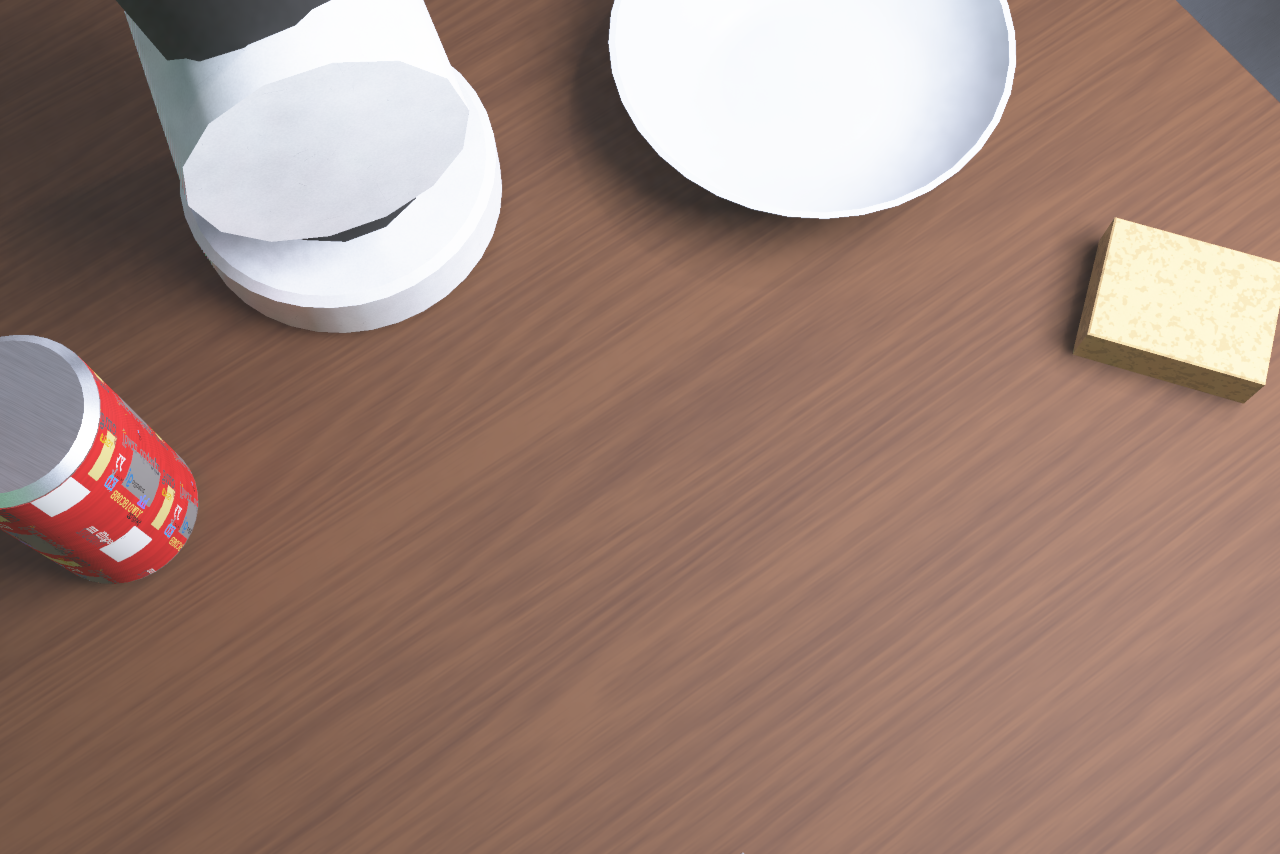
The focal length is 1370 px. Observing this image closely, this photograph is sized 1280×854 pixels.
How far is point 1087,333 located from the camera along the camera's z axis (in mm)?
601

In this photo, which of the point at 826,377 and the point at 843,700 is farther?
the point at 826,377

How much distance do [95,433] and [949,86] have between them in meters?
0.413

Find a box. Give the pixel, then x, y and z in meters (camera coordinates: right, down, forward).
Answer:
(1180, 311), at (0.237, -0.051, 0.603)

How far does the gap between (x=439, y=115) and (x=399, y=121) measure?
1.6cm

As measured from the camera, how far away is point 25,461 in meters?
0.479

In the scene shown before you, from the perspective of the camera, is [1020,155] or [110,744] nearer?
[110,744]

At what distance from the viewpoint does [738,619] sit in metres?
0.582

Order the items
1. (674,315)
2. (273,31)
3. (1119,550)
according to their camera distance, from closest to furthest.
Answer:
1. (273,31)
2. (1119,550)
3. (674,315)

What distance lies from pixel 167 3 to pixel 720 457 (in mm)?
292

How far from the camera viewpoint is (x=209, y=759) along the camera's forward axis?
564 millimetres

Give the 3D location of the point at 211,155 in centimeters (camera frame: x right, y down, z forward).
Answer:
(-15.1, -9.6, 48.4)

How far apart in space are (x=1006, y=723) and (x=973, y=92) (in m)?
0.289

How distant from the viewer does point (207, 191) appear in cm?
50.2

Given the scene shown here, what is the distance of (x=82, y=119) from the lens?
2.190 feet

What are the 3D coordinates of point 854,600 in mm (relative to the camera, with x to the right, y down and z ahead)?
(91, 74, 585)

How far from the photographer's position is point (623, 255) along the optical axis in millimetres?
641

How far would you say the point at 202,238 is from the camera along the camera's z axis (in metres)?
0.607
